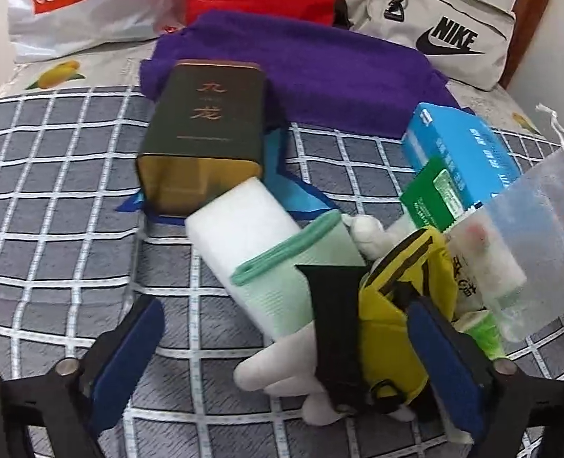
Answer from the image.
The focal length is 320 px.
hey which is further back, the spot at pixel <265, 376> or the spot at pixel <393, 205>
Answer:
The spot at pixel <393, 205> lies farther out.
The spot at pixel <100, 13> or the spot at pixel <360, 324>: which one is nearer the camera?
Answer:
The spot at pixel <360, 324> is closest.
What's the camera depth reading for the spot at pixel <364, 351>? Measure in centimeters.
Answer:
Looks like 13.3 cm.
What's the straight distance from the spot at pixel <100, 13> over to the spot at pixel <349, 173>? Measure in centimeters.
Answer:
Just about 36.1 cm.
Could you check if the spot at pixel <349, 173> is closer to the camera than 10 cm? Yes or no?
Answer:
no
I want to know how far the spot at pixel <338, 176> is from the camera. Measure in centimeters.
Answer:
I'd estimate 26.8 cm.
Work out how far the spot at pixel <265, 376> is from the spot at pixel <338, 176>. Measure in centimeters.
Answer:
~18.2 cm
